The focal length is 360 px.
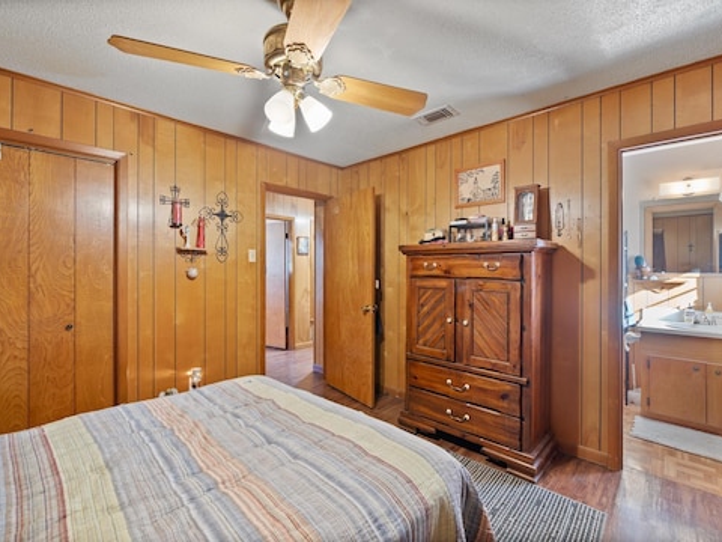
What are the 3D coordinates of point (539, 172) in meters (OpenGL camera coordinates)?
(1.27, 0.71, -2.64)

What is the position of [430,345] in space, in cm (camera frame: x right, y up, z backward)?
(51, -55, -269)

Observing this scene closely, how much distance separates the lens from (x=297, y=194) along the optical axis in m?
3.61

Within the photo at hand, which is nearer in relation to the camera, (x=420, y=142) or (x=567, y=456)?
(x=567, y=456)

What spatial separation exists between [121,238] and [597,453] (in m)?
3.50

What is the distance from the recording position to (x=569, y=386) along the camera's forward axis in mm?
2505

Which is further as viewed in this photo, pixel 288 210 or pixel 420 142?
pixel 288 210

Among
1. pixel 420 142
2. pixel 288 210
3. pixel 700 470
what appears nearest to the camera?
pixel 700 470

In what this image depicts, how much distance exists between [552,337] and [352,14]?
7.59 feet

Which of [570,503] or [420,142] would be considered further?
[420,142]

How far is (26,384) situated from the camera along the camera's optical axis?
2136 millimetres

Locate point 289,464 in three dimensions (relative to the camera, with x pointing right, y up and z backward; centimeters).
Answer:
(-23, -62, -114)

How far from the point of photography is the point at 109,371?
2452 millimetres

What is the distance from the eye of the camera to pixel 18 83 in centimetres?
206

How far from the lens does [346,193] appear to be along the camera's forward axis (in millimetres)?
3899

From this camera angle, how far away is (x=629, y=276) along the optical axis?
4004 mm

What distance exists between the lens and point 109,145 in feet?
7.88

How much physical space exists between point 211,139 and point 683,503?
12.7ft

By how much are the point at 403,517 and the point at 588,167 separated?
7.88 feet

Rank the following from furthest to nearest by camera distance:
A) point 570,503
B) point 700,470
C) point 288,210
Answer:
point 288,210, point 700,470, point 570,503

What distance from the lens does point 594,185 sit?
2400 mm

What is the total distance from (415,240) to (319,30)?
2249mm

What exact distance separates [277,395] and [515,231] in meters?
1.95
